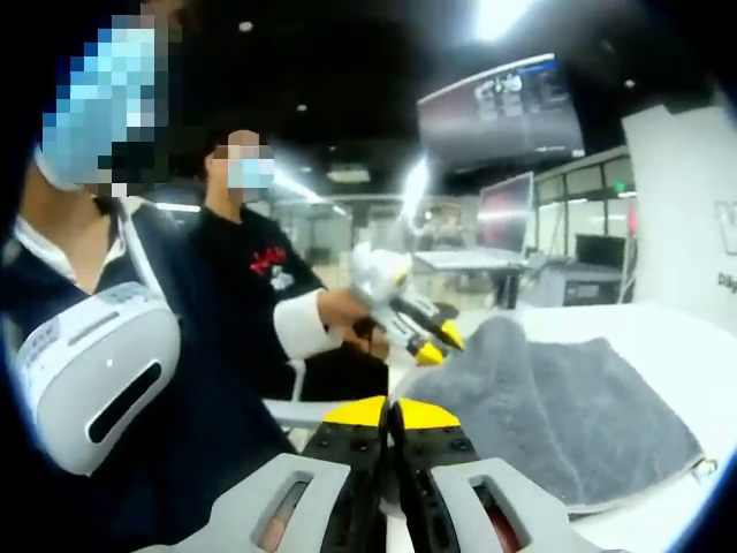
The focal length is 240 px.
Prompt: How far from the camera would you say pixel column 538, row 229 is (m)? Leave out the unit.
Response: 4.06

Prompt: Which of these two is further from the camera: pixel column 385, row 259, pixel column 544, row 248?
Response: pixel column 544, row 248

Prompt: Could you work out the distance between pixel column 328, row 326 and pixel column 310, row 216 (m)? Leave out the unit.
Response: 4.35

Prompt: As seen in the photo, which lies farther from the camera: pixel column 310, row 216 or pixel column 321, row 411?
Response: pixel column 310, row 216

Prompt: Please compute the straight-line distance between pixel column 544, row 248 and pixel column 364, row 204. Answer in m. Leave out the unit.
Response: 3.57

Prompt: Can you see whether pixel column 364, row 204 or pixel column 328, row 326 is farther from the camera?
Response: pixel column 364, row 204

Prompt: Give me the direct distance from pixel column 385, row 259 to pixel column 321, row 411. Answer in m. Leave out the unit.
Response: 0.28

